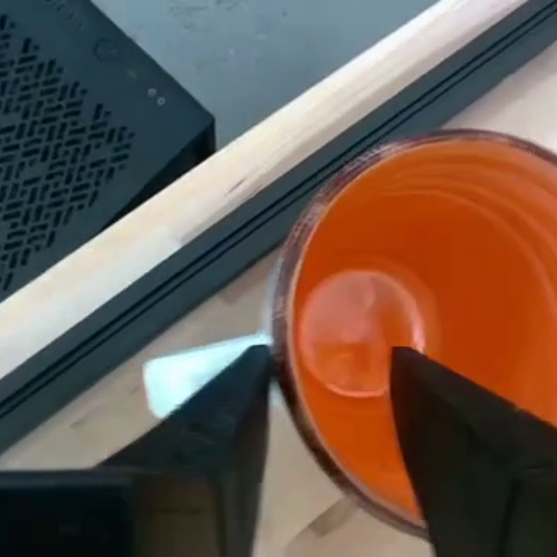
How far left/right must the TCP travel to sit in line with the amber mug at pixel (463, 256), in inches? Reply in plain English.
In the left-right direction, the amber mug at pixel (463, 256) is displaced from the claw by 1.4 inches right.

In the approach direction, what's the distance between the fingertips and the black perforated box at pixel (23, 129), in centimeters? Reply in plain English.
Moving straight along its axis, the tool tip reaches the level of the black perforated box at pixel (23, 129) after 37.3 centimeters.

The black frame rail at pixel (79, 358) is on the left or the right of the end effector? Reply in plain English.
In this image, the black frame rail at pixel (79, 358) sits on the gripper's left.

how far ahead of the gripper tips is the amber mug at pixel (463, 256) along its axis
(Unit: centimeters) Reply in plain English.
Along where the gripper points, the separation between its tips and the amber mug at pixel (463, 256) is 2.7 centimeters.

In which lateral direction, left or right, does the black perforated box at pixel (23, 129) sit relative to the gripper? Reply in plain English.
With respect to the fingers, the black perforated box at pixel (23, 129) is located on the left.

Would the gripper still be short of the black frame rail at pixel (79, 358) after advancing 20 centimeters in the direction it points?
no

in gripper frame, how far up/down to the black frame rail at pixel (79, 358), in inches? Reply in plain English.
The up/down offset of the black frame rail at pixel (79, 358) from the tool axis, in the tool frame, is 1.4 inches down.

